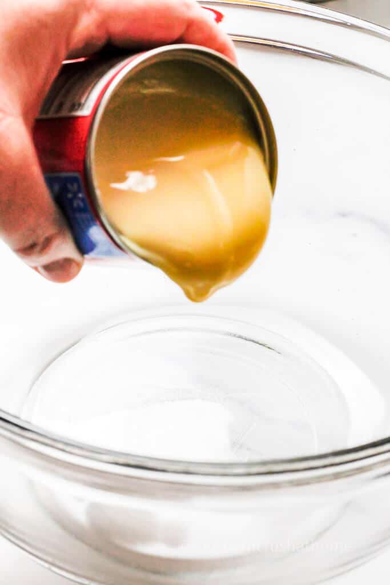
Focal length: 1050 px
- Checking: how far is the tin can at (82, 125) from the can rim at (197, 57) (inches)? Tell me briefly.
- Looks like 2.4 inches.
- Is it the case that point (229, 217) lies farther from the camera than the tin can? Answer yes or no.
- yes
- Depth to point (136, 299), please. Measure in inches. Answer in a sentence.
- That's 20.8 inches.
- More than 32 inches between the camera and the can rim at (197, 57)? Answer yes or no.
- no
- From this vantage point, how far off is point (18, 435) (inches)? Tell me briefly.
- About 11.5 inches.
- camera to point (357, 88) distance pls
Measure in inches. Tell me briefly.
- Somewhere near 19.7 inches.
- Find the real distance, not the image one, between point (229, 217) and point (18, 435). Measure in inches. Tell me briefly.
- roughly 5.4 inches
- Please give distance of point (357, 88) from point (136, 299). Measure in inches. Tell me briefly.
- Best guess: 5.9 inches.
